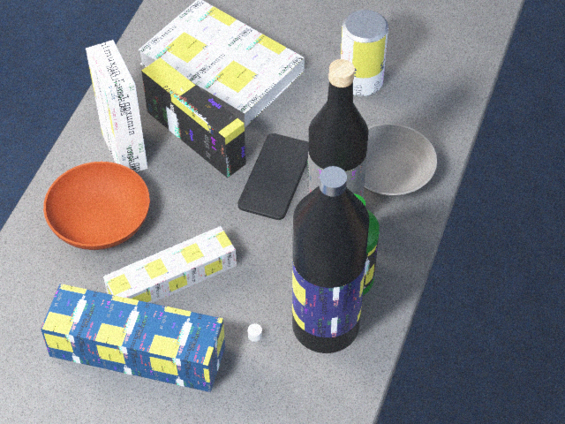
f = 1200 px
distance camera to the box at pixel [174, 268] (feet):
5
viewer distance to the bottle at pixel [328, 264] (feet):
5
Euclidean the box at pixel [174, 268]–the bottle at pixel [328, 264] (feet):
1
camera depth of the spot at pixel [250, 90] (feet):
6
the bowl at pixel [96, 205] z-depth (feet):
6
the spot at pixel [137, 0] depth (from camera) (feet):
10
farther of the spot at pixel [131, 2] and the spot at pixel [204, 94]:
spot at pixel [131, 2]
